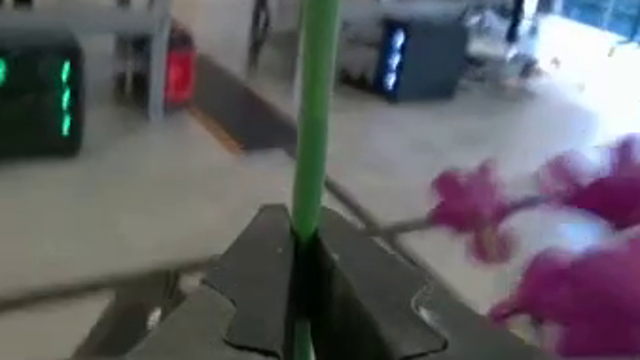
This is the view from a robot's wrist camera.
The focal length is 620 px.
Out of the spot at 106,144 and the spot at 392,19, which is closer in? Use a full sentence.
Out of the spot at 106,144 and the spot at 392,19, closest to the camera is the spot at 106,144.
What depth would a depth sensor at the camera report for the spot at 355,27? Use a full sentence.
In camera coordinates, the spot at 355,27 has a depth of 3.58 m.
Tell me how far it is between the spot at 141,220 and the spot at 355,27. Use a full sentence.
As the crow flies, the spot at 141,220 to the spot at 355,27 is 2.01 m.
